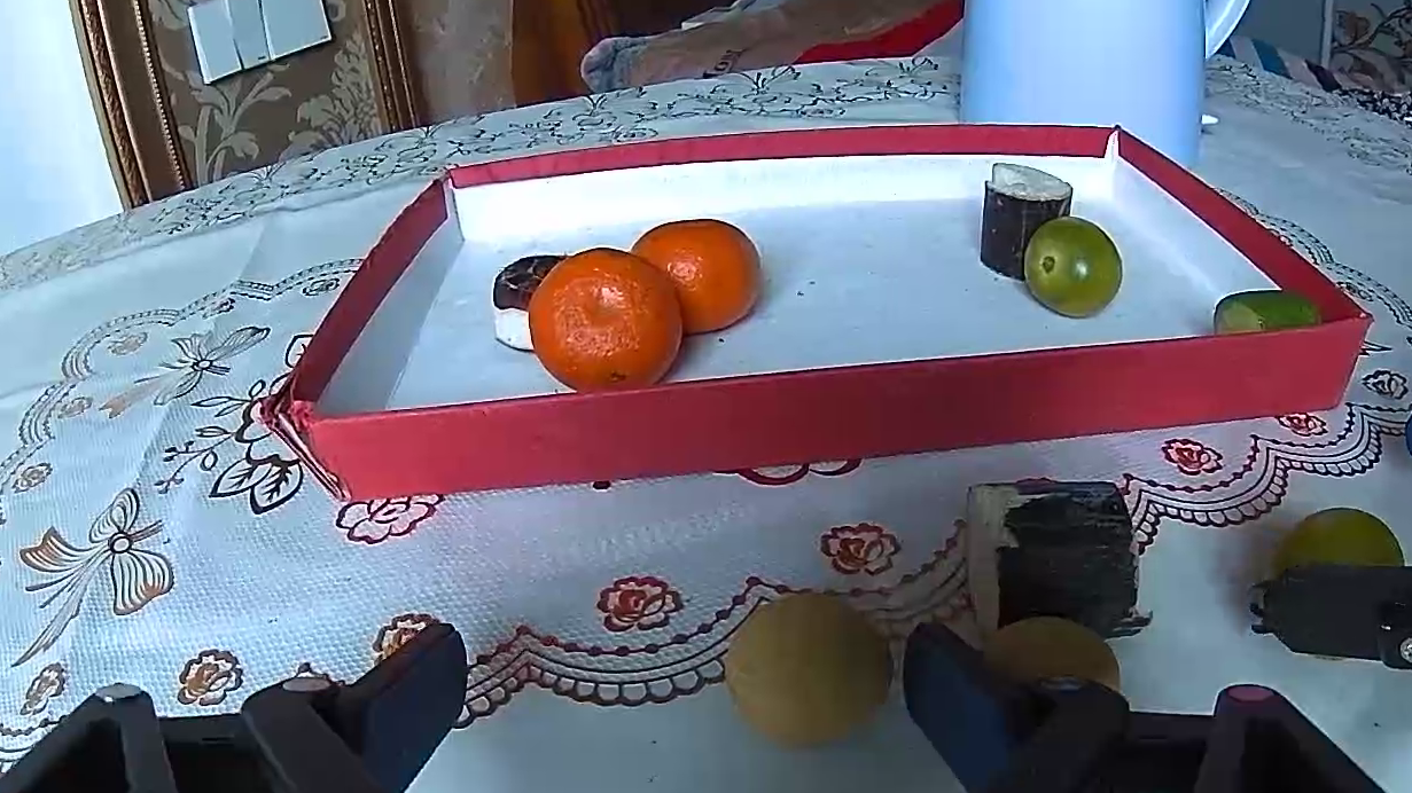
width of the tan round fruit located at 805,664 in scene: 3 cm
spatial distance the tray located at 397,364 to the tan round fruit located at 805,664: 19 cm
